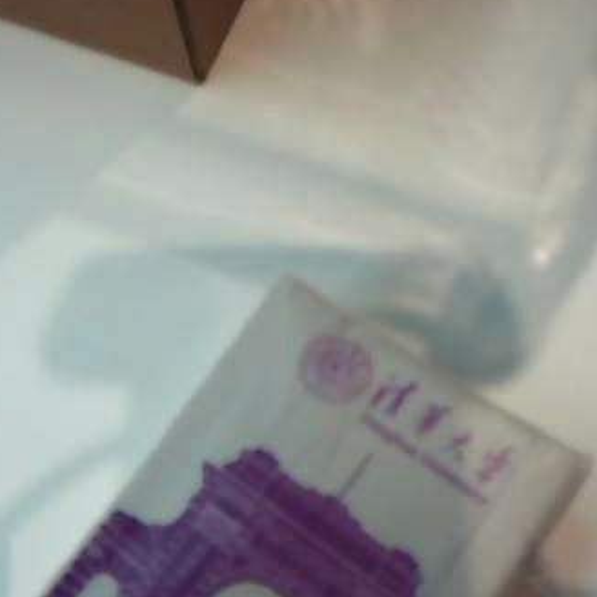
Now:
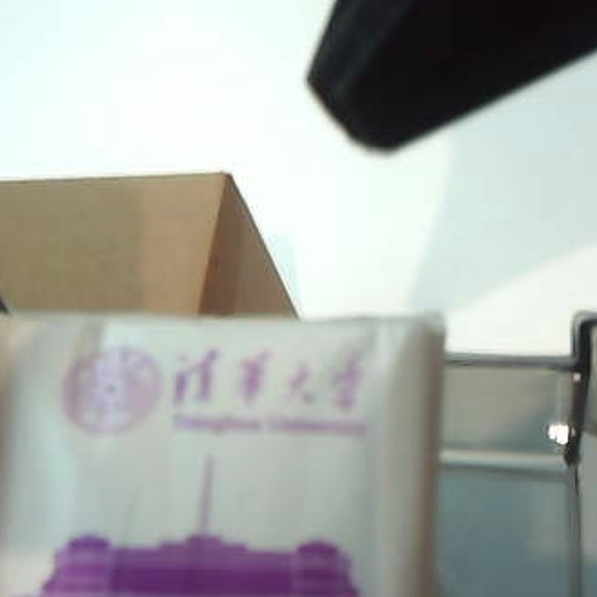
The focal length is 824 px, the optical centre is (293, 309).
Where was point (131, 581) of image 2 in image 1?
moved
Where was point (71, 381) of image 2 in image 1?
moved
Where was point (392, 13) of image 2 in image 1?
moved
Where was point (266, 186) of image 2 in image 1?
out of view
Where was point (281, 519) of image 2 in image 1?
moved
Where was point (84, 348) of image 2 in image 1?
moved
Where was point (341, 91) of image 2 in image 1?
moved
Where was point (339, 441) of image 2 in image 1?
moved
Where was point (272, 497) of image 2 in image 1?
moved
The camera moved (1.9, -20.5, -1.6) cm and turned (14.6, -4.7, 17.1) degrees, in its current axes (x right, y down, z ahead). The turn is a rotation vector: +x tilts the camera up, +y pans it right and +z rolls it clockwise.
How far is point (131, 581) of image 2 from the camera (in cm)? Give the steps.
Same point in image 1: it moved, so can't triangulate
Estimated depth ~ 7.8 cm
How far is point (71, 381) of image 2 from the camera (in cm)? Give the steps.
Same point in image 1: it moved, so can't triangulate
Estimated depth ~ 8.1 cm
